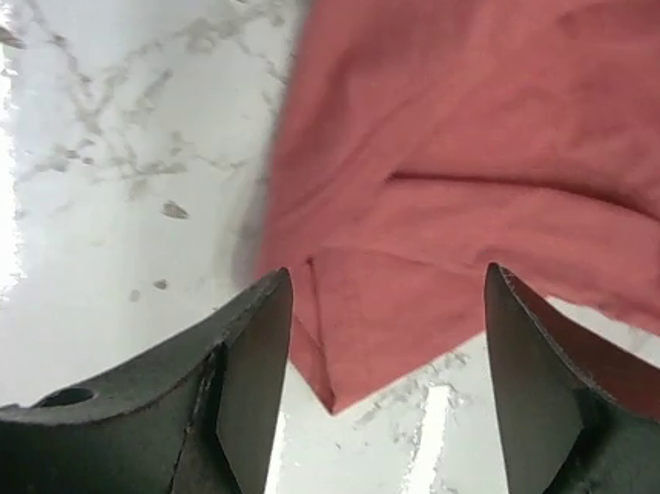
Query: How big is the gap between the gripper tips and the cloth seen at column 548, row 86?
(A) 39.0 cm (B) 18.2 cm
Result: (B)
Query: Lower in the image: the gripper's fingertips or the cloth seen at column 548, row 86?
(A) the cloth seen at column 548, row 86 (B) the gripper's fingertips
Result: (B)
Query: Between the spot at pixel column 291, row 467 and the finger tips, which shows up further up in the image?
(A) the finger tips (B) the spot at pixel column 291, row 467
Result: (A)
